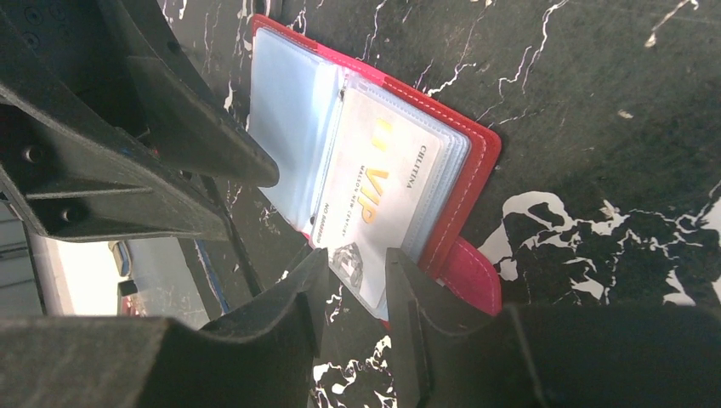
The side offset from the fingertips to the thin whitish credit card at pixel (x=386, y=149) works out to 12 mm to the right.
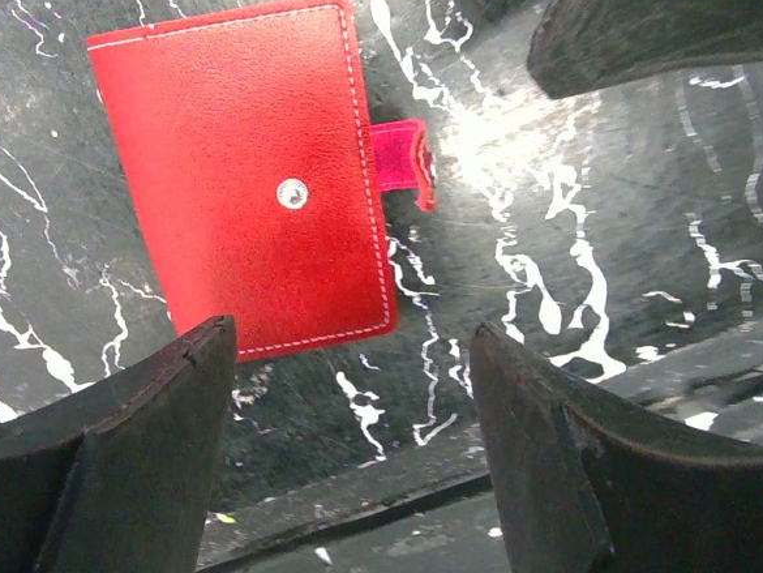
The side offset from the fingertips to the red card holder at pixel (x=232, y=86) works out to 32 mm to the left.
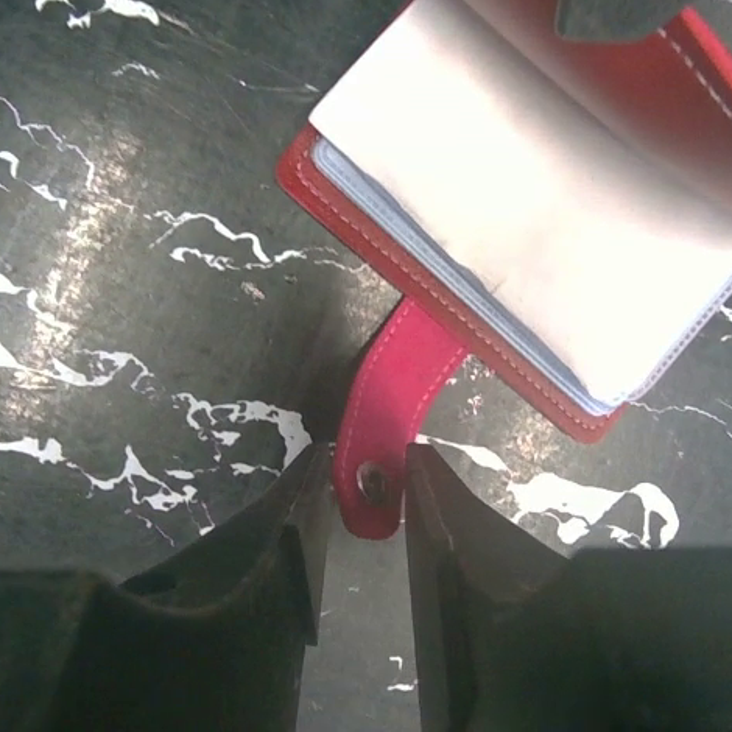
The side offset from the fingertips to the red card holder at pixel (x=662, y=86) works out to 45 mm to the right.
